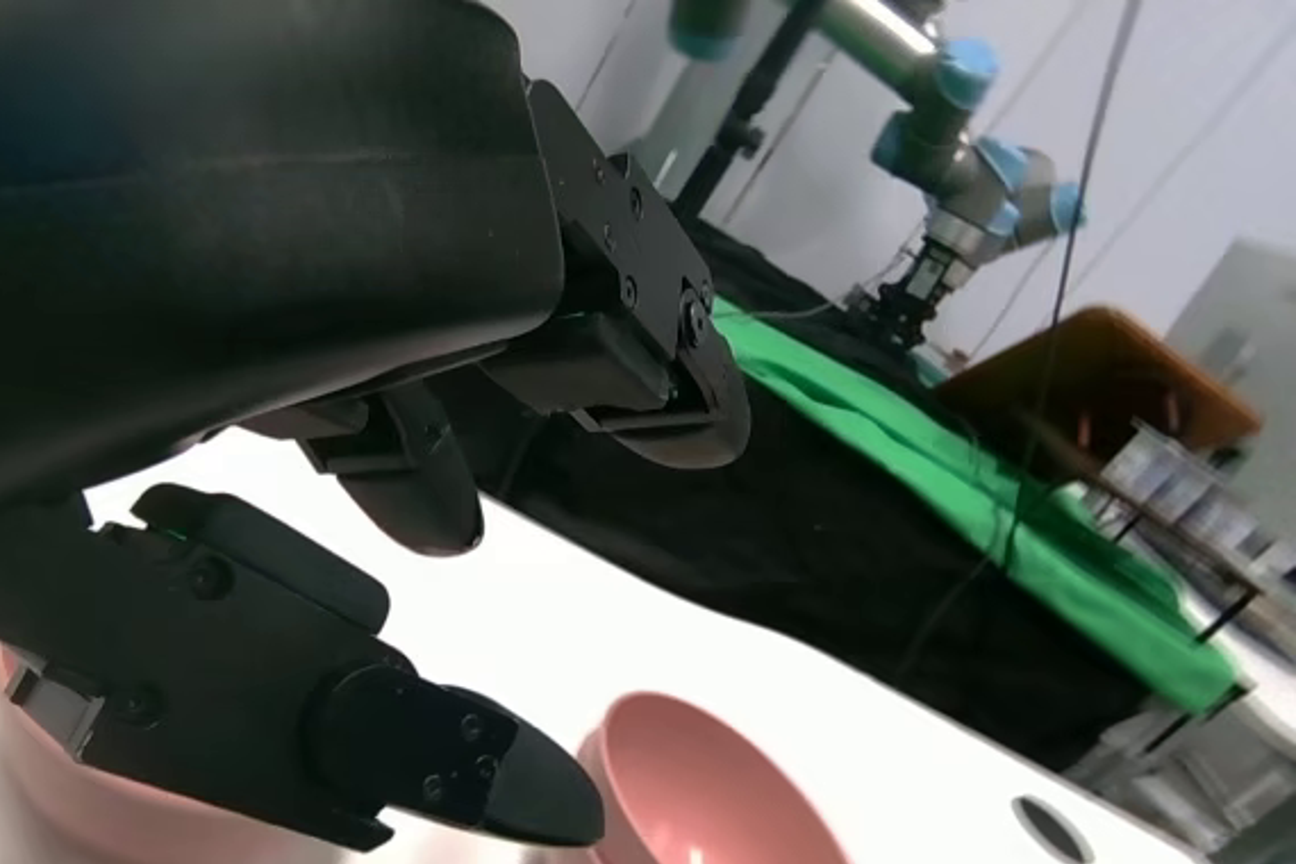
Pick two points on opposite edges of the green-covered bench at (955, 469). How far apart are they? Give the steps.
Actual size ≈ 63.2 cm
Edges: (767, 323), (1235, 687)
Size in pixels = √((1235 - 767)² + (687 - 323)²) = 593 px
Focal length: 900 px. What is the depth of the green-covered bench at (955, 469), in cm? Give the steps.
Depth = focal length · actual size / size in pixels = 900 · 63.2 / 593 = 95.9 cm
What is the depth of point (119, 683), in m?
0.09
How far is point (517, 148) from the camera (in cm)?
8.8
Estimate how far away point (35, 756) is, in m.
0.25
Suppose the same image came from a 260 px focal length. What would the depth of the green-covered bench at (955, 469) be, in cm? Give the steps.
Depth = focal length · actual size / size in pixels = 260 · 63.2 / 593 = 27.7 cm
